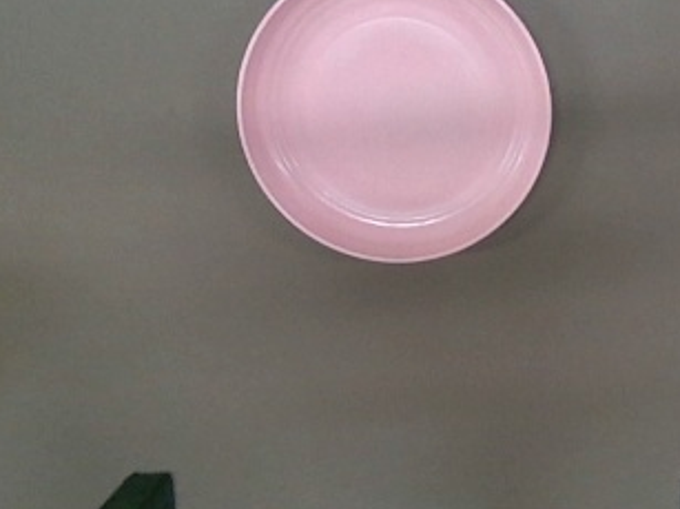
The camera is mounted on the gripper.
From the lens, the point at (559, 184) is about 55.9 centimeters away.
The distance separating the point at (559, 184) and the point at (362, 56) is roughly 15.5 centimeters.
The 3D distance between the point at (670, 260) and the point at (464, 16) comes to 21.8 centimeters.
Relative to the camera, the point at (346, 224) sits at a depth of 57.9 centimeters.
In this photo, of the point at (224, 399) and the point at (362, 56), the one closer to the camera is the point at (362, 56).
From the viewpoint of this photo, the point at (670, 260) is 56.4 centimeters away.
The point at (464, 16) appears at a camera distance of 52.0 centimeters.
